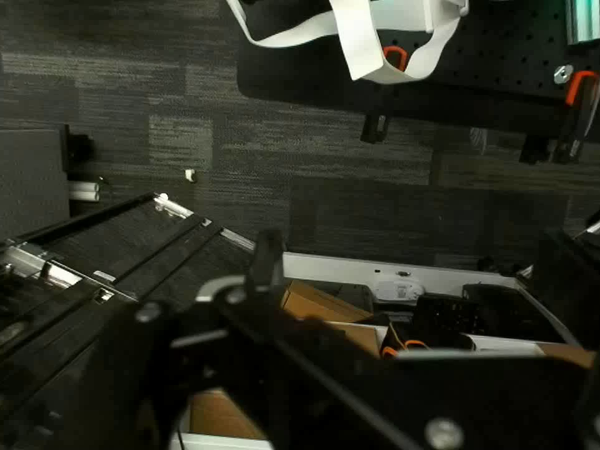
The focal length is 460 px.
[INFO] distance camera to pixel x=20, y=92 (m): 1.57
[INFO] depth to pixel x=78, y=429 (m): 0.08
[INFO] distance pixel x=594, y=214 to pixel x=544, y=214 (m): 0.16
[INFO] distance from camera to pixel x=159, y=155 (m): 1.56
[INFO] pixel x=483, y=219 depth (m): 1.47
[INFO] measured distance pixel x=483, y=219 to pixel x=159, y=155 (m): 1.09
[INFO] camera-to-pixel x=594, y=214 distance (m): 1.43
[INFO] real distance pixel x=78, y=429 to pixel x=20, y=92 (m): 1.79
